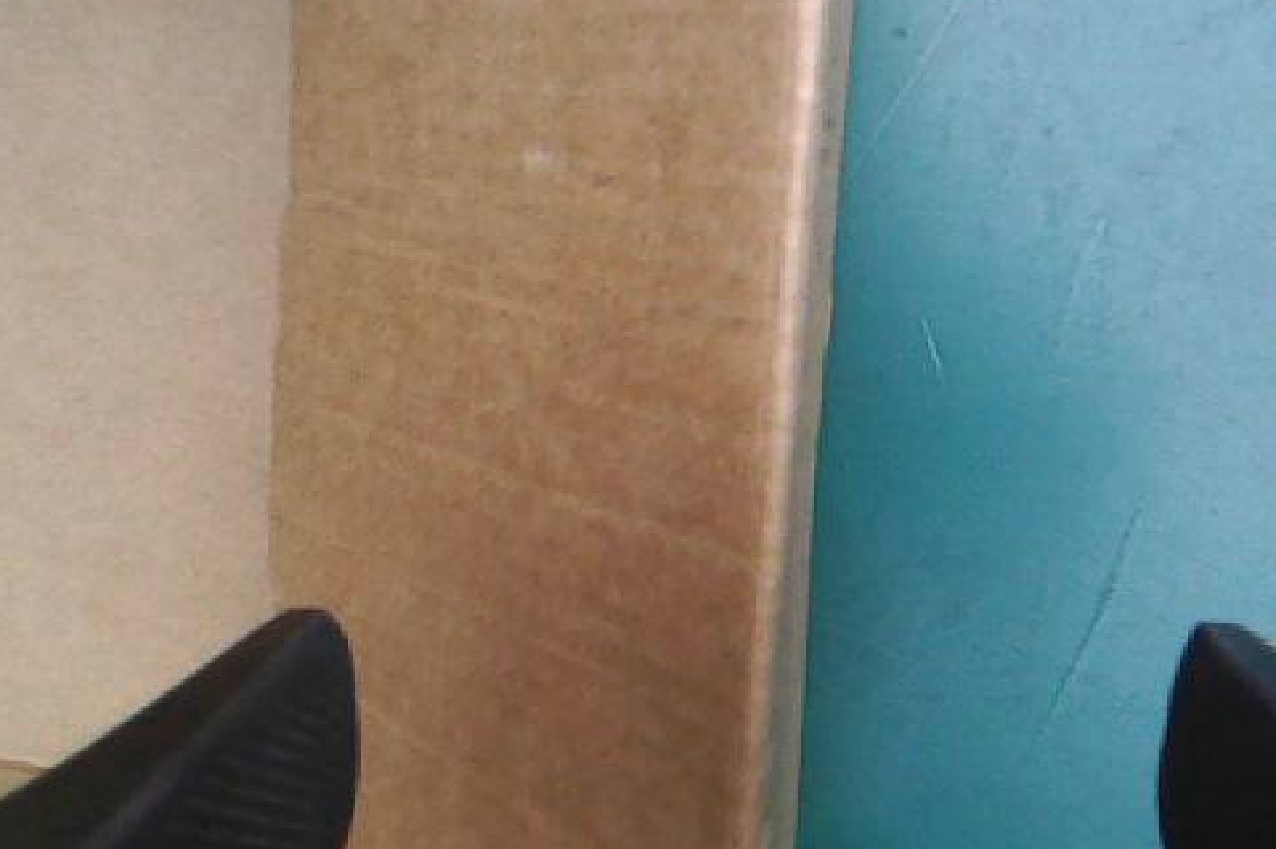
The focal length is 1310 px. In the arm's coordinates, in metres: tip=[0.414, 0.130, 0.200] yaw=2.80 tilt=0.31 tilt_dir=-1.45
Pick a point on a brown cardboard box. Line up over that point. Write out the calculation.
Brown cardboard box: at (547, 309)
Spot straight below the gripper: (775, 671)
Offset right in the picture ~ -0.030 m
Offset up in the picture ~ 0.036 m
Picture right, in the arm's axes = (cos(yaw), sin(yaw)) = (cos(2.80), sin(2.80)) = (-0.942, 0.335)
Picture up, in the arm's axes = (-sin(yaw), cos(yaw)) = (-0.335, -0.942)
Move = offset right * picture right + offset up * picture up = -0.030 * (-0.942, 0.335) + 0.036 * (-0.335, -0.942) = (0.016, -0.044) m
New position = tip + move = (0.414, 0.130) + (0.016, -0.044) = (0.430, 0.086) m
Length of the move = sqrt(0.016**2 + (-0.044)**2) = 0.047 m
Lined up already (within 0.02 m)? 0.047 >= 0.02, so no
